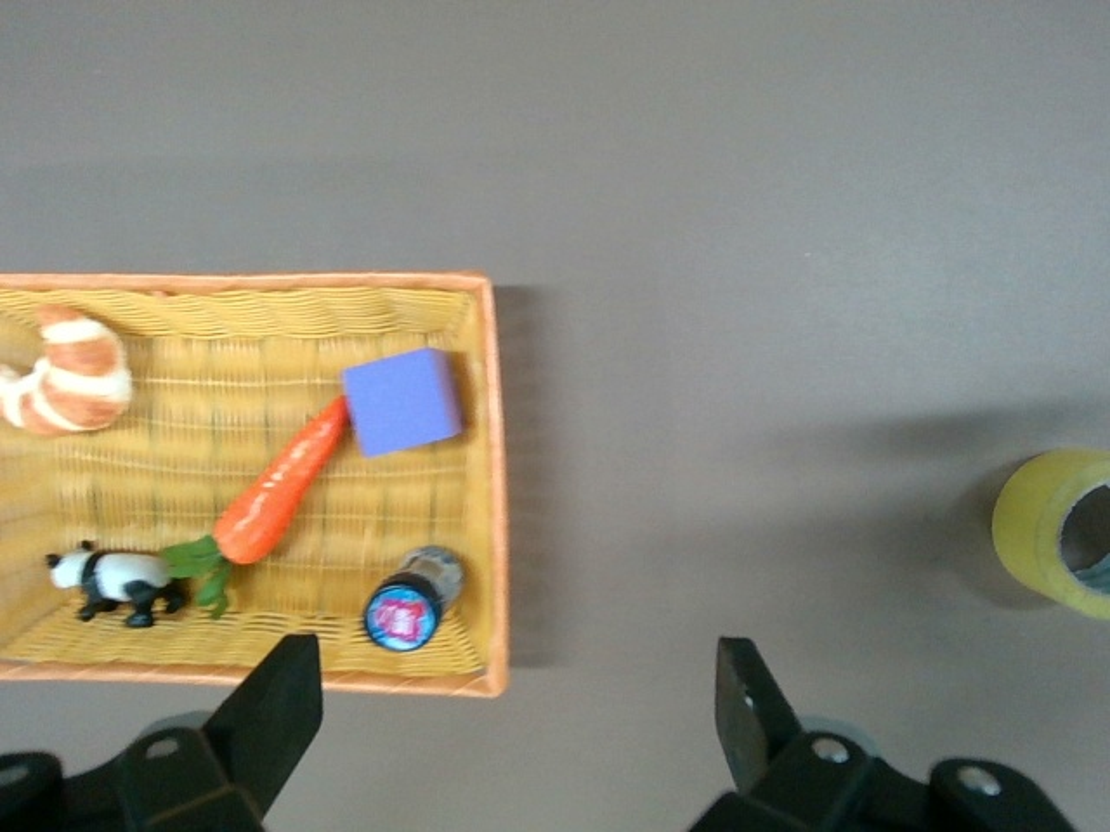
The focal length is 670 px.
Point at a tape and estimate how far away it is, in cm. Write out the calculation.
Location: (1050, 527)
Edges: (1051, 451), (1051, 597)
Size in the image = 597 - 451 = 146 px
Physical size: about 9.9 cm
Distance from the camera = focal length * physical size / size in the image = 670 * 9.9 / 146 = 45.4 cm
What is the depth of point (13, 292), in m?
0.462
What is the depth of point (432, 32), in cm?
48.5
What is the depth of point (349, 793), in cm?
52.9
